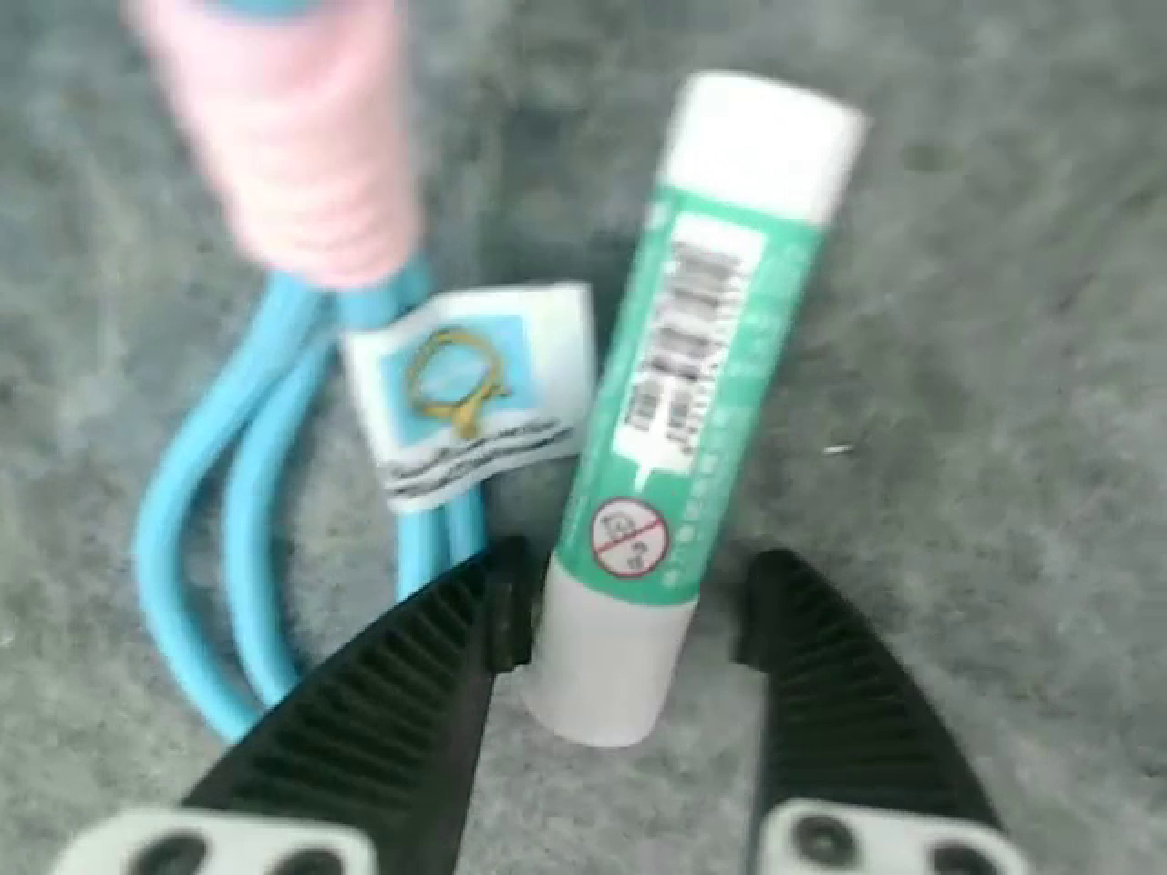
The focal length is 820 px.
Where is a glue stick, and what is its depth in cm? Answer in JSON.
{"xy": [684, 403], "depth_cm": 9.5}
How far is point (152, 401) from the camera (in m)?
0.113
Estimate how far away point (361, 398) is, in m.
0.098
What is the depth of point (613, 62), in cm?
9.8
